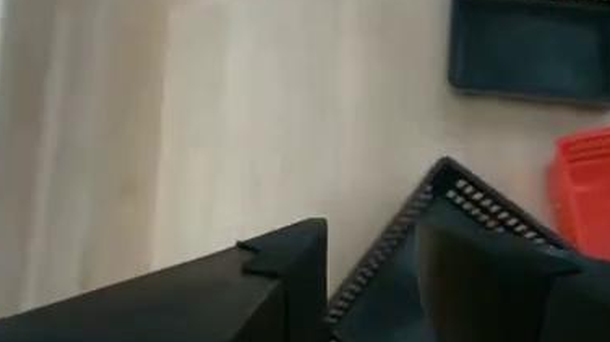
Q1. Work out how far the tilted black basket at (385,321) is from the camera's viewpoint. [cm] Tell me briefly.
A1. Approximately 37.3 centimetres.

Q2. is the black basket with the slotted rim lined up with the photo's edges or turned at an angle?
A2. It's turned at an angle.

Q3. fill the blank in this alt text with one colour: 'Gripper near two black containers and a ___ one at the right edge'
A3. Red

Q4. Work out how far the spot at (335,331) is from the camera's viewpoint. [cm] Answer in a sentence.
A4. It's roughly 37.2 centimetres from the lens.

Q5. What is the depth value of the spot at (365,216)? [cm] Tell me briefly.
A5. 39.0 centimetres.

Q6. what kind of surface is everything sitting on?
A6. a pale, wood-look surface

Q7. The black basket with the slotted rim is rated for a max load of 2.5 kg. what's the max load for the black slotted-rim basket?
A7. Its max load is 2.5 kg.

